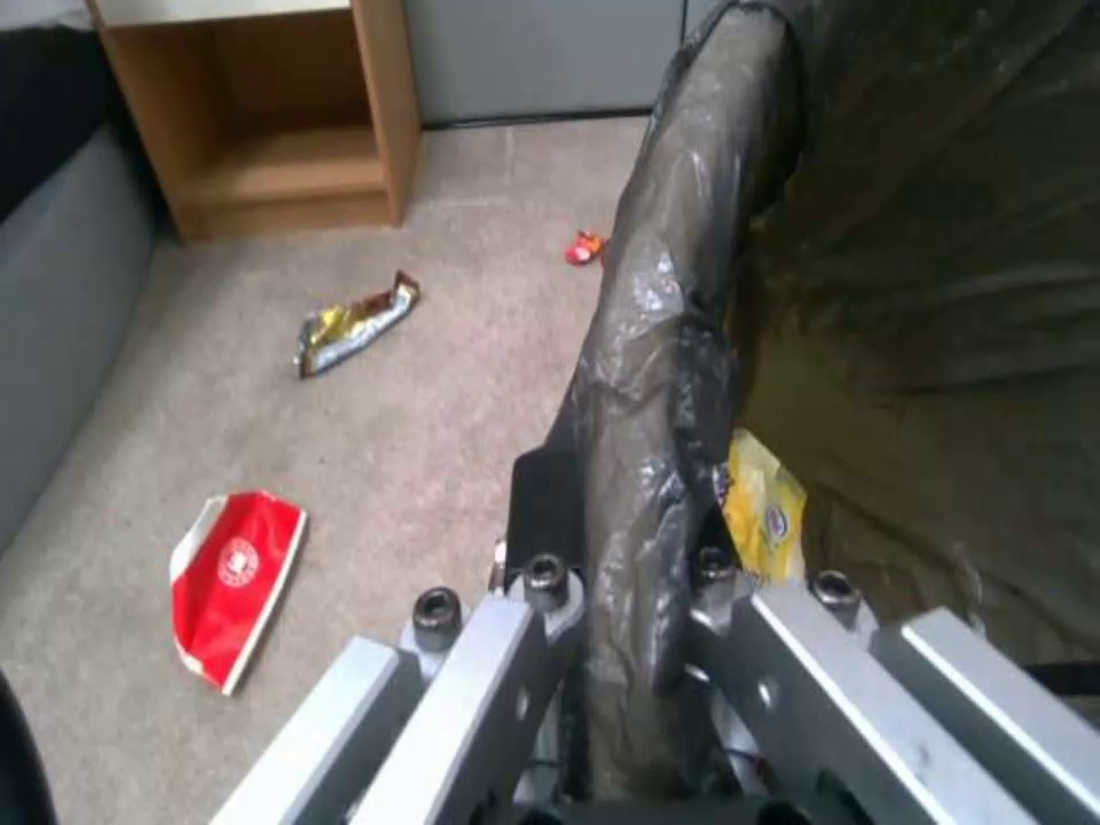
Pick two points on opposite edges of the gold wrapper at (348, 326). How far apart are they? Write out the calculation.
Actual span ≈ 19.2 cm
Edge pixels: (296, 354), (420, 288)
Span in pixels = √((420 − 296)² + (354 − 288)²) = 140 px
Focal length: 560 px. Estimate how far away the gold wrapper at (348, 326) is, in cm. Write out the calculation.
Distance = focal length × actual span / span in pixels = 560 × 19.2 / 140 = 76.8 cm
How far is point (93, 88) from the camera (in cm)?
79.8
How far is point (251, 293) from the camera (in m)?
0.880
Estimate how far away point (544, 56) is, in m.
1.141
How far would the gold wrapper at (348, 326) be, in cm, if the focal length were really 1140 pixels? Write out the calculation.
Distance = focal length × actual span / span in pixels = 1140 × 19.2 / 140 = 156.3 cm
